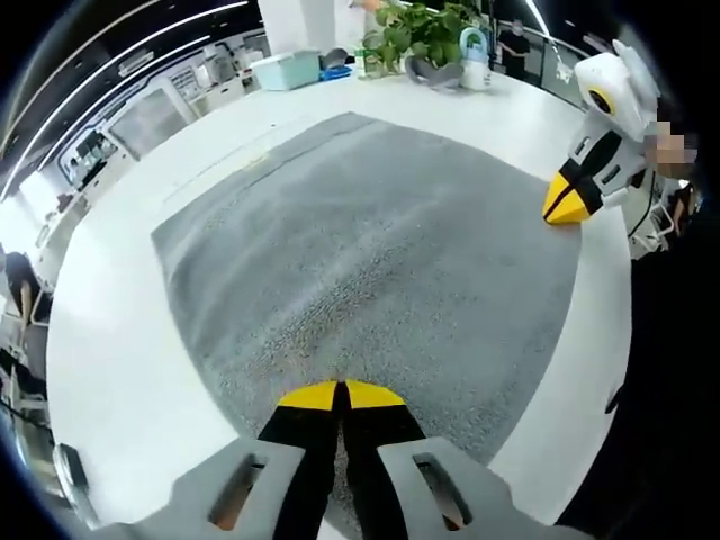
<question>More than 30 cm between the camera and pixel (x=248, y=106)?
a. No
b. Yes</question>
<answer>b</answer>
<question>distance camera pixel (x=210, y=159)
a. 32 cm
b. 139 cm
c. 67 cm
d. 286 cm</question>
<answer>a</answer>
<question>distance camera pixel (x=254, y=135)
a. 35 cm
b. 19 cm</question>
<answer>a</answer>
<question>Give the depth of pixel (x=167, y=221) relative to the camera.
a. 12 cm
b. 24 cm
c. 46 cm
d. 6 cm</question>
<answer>b</answer>
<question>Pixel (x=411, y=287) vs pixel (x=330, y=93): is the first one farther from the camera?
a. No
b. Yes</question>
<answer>a</answer>
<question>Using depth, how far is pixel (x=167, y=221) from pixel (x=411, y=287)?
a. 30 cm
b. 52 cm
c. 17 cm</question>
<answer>a</answer>
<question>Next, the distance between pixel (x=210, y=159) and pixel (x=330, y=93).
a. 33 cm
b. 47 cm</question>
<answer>a</answer>
